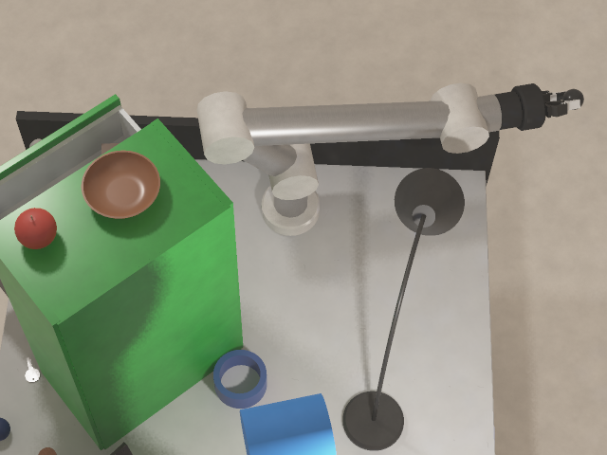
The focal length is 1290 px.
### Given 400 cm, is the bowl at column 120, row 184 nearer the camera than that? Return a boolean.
True

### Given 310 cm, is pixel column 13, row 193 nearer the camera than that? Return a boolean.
True

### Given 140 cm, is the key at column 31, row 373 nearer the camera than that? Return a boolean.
False

